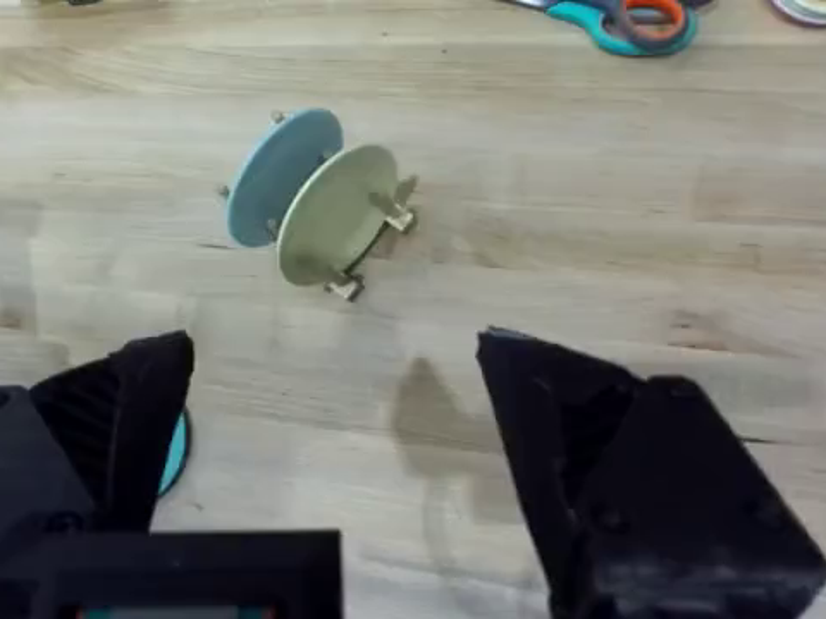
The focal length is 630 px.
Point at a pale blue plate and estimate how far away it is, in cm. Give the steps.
Pixel: (283, 167)
Edges: (231, 234), (323, 110)
Size in the image = √((323 − 231)² + (234 − 110)²) = 154 px
Real size ≈ 10.5 cm
Depth = focal length × real size ÷ size in the image = 630 × 10.5 ÷ 154 = 43.0 cm
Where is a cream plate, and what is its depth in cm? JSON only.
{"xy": [336, 210], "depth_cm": 43.5}
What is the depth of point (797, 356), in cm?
41.9
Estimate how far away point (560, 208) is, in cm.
47.1
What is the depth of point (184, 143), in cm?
55.6
